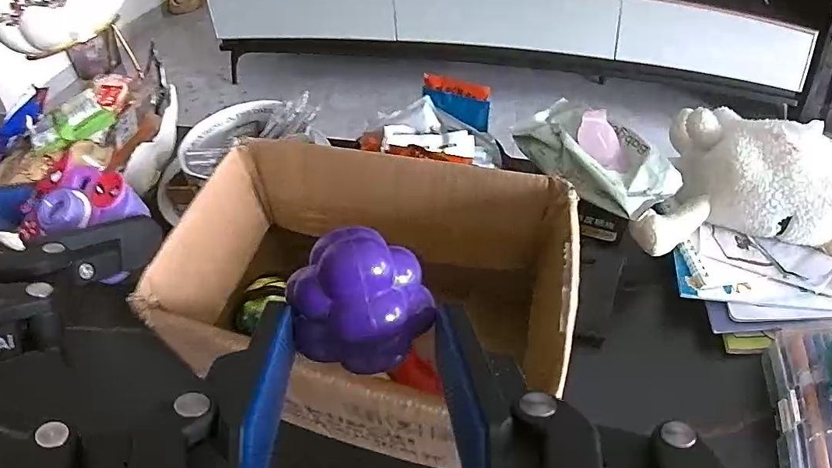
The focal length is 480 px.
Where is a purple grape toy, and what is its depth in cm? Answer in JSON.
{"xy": [358, 301], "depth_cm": 11.3}
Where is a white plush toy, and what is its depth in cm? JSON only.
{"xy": [760, 178], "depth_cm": 31.7}
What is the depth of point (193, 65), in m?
1.940
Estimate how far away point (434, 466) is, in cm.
28.1
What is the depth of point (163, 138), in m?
0.455
